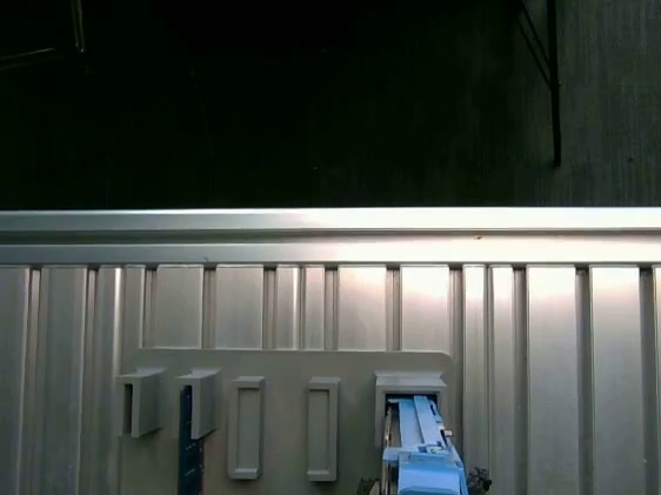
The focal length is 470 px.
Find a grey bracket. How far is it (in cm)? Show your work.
Position in the image: (322, 388)
Opposite edges: (321, 481), (324, 378)
Size in pixels = √((324 - 321)² + (481 - 378)²) = 103 px
Actual size ≈ 6.0 cm
Depth = focal length × actual size / size in pixels = 470 × 6.0 / 103 = 27.4 cm
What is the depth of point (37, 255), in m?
0.296
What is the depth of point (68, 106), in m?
1.114
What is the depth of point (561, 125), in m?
1.057
